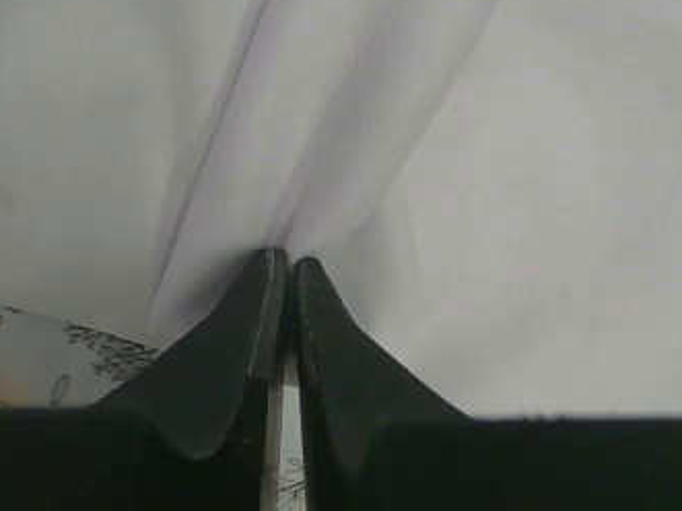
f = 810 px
Query: So how far away from us is the spot at pixel (676, 240) in this picture?
a. 5.0 inches b. 3.2 inches c. 2.0 inches d. 7.8 inches
Result: d. 7.8 inches
Query: is the camera less than 3.2 inches away from the spot at pixel (507, 124)
a. No b. Yes
Result: a. No
Query: How far back from the lens is the spot at pixel (435, 46)?
a. 16.5 inches b. 10.0 inches c. 6.1 inches d. 3.7 inches
Result: c. 6.1 inches
Query: Depth estimate for the spot at pixel (612, 106), please.
a. 7.3 inches b. 25.4 inches c. 16.8 inches d. 11.1 inches
Result: a. 7.3 inches
